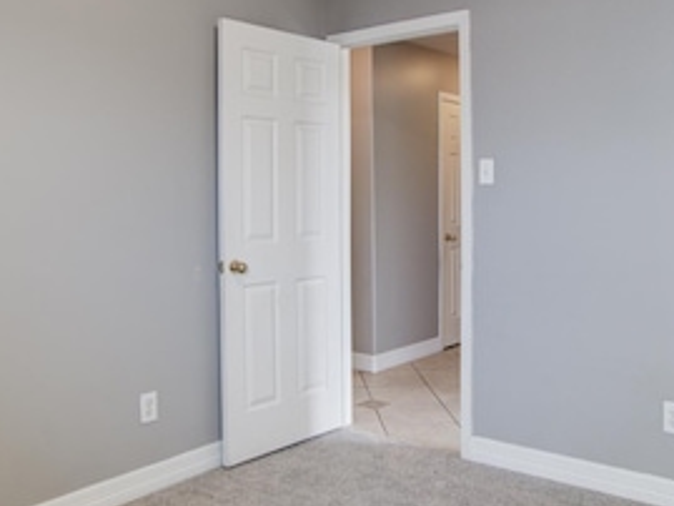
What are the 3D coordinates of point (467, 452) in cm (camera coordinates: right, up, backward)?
(62, -93, -342)

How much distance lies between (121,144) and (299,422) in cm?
163

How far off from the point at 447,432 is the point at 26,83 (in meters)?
2.58

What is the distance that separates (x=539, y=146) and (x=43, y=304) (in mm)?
2115

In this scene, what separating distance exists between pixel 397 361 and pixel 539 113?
2709 millimetres

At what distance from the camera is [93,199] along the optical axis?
9.68ft

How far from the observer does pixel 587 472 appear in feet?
9.99

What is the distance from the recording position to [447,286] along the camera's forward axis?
5817 millimetres

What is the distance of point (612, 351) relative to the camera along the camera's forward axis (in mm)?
2938

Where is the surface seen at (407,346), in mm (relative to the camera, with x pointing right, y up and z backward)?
(547, -699, -5464)

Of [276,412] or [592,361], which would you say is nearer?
[592,361]

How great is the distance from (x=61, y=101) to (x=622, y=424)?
2.58m

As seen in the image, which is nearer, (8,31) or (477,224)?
(8,31)

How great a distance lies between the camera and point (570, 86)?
299cm

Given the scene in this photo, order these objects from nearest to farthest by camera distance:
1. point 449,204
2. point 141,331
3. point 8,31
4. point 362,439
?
1. point 8,31
2. point 141,331
3. point 362,439
4. point 449,204

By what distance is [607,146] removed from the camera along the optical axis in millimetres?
2894

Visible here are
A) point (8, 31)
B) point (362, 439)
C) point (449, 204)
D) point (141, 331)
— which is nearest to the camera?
point (8, 31)

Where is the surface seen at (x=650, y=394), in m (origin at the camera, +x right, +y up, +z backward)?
(1.27, -0.57, -2.85)

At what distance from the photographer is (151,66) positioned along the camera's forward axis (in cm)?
312

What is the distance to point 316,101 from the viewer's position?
3.71 metres

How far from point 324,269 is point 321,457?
0.93 meters

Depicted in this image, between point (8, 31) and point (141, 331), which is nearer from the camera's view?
point (8, 31)

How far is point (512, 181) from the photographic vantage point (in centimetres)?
320
